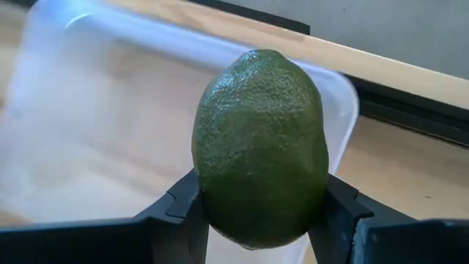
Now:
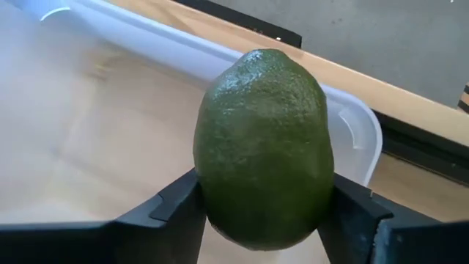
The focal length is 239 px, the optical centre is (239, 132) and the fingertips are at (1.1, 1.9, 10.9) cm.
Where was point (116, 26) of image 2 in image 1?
[134, 29]
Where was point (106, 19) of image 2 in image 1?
[124, 24]
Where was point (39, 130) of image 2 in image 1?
[72, 123]
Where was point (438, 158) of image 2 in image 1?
[439, 122]
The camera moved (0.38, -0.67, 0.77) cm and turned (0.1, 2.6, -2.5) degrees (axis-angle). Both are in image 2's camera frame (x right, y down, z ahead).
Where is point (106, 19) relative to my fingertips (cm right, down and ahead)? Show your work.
Same point in image 1: (124, 24)
Lens distortion: small
With the camera's turn undone = (124, 24) rotated by (-0.1, -2.6, 2.5) degrees = (115, 17)
Parallax in x = 115 − 106 = 9 px, too small to triangulate
Estimated depth ≈ 16.4 cm
Right of the camera ≈ -9.2 cm
Down from the camera ≈ -7.9 cm
Offset = (right, down, depth) − fingertips = (-9.2, -7.9, 16.4) − (1.1, 1.9, 10.9) = (-10.3, -9.8, 5.5) cm
Between the fingers? no
